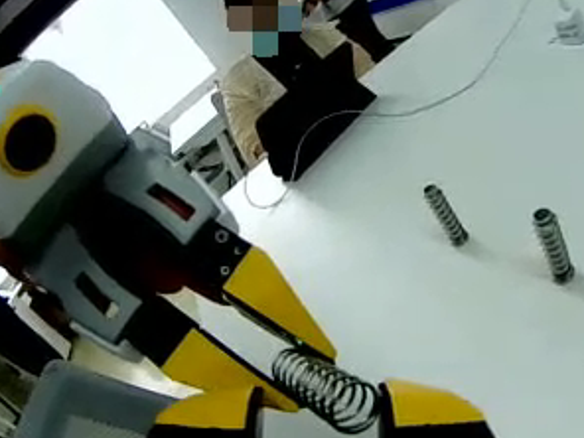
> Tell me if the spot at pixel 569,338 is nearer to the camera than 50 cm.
Yep.
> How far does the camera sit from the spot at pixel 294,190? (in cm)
63.4
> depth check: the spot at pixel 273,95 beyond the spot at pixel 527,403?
Yep.
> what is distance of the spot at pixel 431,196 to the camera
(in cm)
29.8
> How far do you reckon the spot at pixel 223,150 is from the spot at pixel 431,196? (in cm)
202.2
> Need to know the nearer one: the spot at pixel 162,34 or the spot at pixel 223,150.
spot at pixel 223,150
